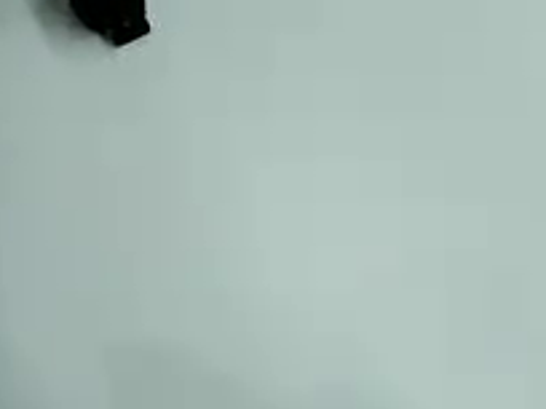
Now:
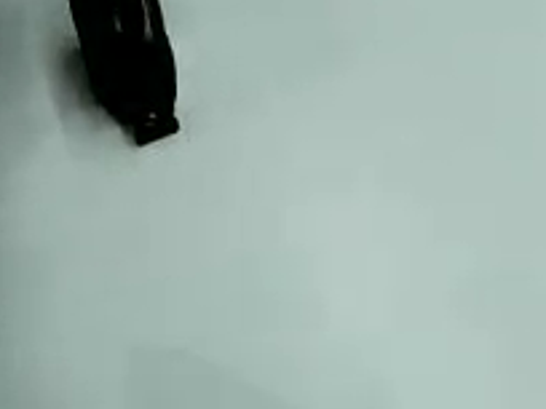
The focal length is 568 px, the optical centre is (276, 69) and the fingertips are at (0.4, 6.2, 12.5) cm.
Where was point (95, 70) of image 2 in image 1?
out of view
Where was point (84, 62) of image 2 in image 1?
out of view
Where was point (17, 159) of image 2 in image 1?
[6, 99]
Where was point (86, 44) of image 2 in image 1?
out of view
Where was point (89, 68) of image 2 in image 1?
out of view
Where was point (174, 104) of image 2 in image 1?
[145, 15]
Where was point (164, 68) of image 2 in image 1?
out of view
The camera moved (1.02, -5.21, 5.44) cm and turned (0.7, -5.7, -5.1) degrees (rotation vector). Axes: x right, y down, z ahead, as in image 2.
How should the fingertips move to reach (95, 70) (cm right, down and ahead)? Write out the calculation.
Match in image 1: out of view, so can't triangulate
Depth ≈ 29.0 cm
Right of the camera ≈ -9.6 cm
Down from the camera ≈ 0.1 cm
From the fingertips = (right, down, depth) - fingertips = (-9.6, 0.1, 29.0) - (0.4, 6.2, 12.5) = (-10.0, -6.1, 16.5) cm
Between the fingers? no
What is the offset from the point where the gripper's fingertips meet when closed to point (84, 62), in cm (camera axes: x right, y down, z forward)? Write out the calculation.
Match in image 1: out of view, so can't triangulate
Depth ≈ 30.2 cm
Right of the camera ≈ -10.7 cm
Down from the camera ≈ -0.4 cm
From the fingertips = (right, down, depth) - fingertips = (-10.7, -0.4, 30.2) - (0.4, 6.2, 12.5) = (-11.1, -6.6, 17.7) cm
Between the fingers? no
